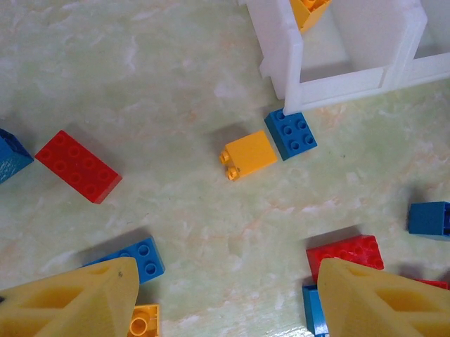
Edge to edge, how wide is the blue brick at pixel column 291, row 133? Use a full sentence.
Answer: Measured across, the blue brick at pixel column 291, row 133 comes to 3.6 centimeters.
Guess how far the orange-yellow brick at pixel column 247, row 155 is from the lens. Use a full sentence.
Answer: From the viewpoint of this photo, the orange-yellow brick at pixel column 247, row 155 is 24.4 centimeters away.
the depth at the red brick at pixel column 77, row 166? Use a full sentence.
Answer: From where the picture was taken, the red brick at pixel column 77, row 166 is about 23.1 centimeters away.
